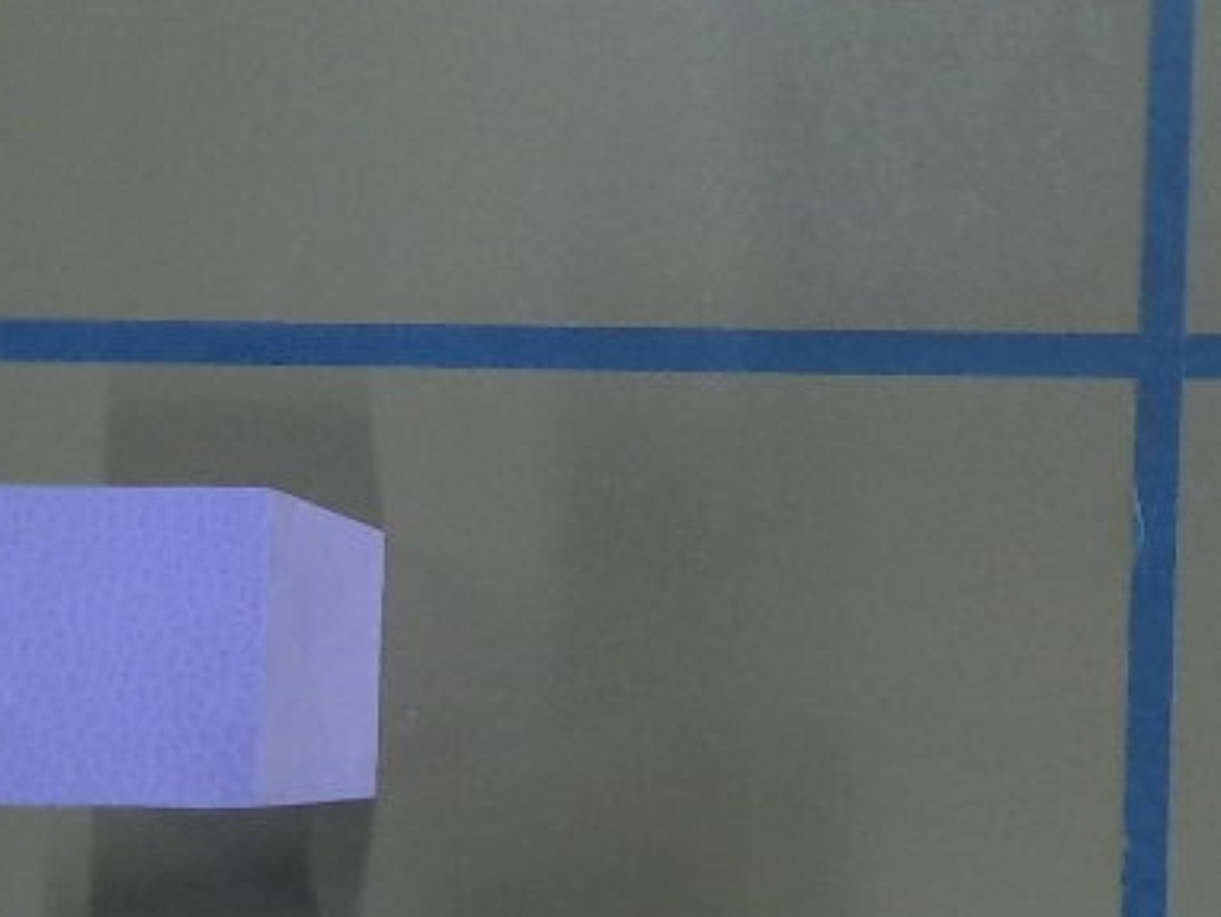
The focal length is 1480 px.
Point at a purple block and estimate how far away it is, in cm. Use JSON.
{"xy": [171, 642], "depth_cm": 27.7}
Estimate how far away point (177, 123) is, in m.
0.346
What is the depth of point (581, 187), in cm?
34.1
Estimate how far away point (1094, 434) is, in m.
0.332
